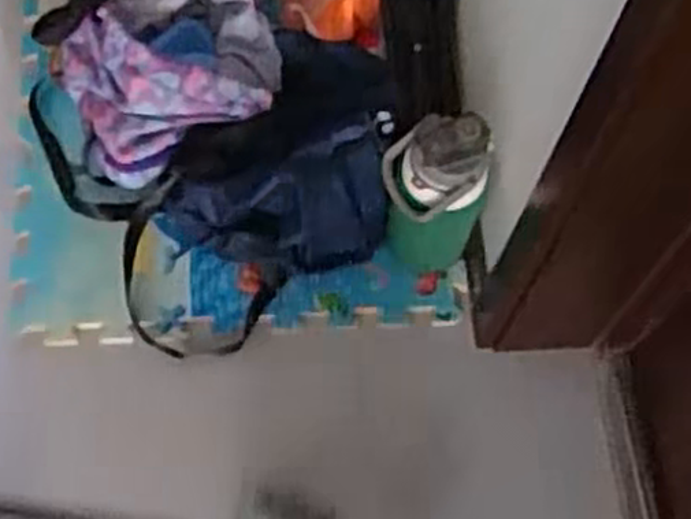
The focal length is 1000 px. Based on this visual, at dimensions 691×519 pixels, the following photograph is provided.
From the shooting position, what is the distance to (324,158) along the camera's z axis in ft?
4.028

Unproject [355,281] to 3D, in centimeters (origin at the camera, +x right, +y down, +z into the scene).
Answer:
(1.2, 2.8, 129.0)

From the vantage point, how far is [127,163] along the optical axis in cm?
127.8

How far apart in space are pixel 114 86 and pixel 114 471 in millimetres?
488

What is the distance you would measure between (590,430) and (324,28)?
0.609 metres

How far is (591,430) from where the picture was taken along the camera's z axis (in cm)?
123.8

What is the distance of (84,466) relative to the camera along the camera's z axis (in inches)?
45.87

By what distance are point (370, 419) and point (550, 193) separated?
342 millimetres

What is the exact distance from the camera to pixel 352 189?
4.000 feet

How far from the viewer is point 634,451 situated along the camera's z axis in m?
1.244

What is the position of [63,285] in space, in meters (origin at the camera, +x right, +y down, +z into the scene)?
(-0.361, 0.033, 1.263)

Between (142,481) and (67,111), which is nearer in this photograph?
(142,481)

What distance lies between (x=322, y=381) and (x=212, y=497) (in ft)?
0.633

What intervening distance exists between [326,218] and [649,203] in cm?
37.7

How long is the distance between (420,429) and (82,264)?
0.478 m

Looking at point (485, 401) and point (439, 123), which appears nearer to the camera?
point (439, 123)

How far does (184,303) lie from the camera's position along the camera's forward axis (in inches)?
49.64

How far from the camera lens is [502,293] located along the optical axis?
1.261 metres

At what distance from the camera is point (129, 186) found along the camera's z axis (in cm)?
127.9

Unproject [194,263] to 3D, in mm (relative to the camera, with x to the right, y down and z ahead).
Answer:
(-193, 5, 1273)
